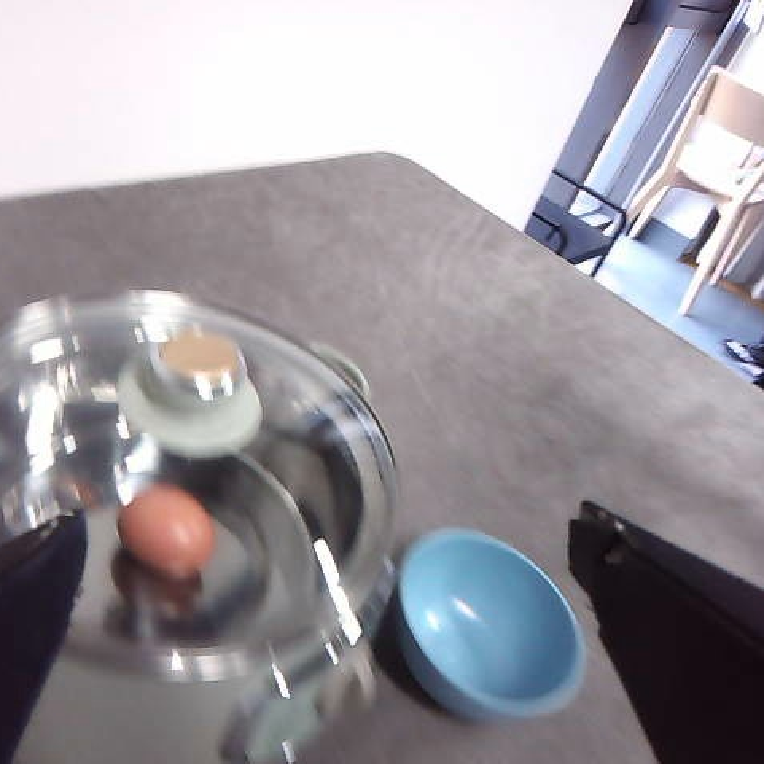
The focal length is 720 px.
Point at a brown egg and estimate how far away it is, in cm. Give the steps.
Position in the image: (166, 529)
Edge pixels: (134, 496), (203, 565)
Apparent size = sqrt((203 - 134)**2 + (565 - 496)**2) = 98 px
Real size ~ 5.7 cm
Depth = focal length * real size / apparent size = 720 * 5.7 / 98 = 41.9 cm
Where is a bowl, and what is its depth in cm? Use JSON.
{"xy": [487, 629], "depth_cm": 48.2}
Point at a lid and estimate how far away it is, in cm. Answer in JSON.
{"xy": [85, 405], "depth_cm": 41.9}
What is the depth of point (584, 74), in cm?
148.6
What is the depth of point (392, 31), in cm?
100.2
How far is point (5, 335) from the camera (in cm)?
39.4
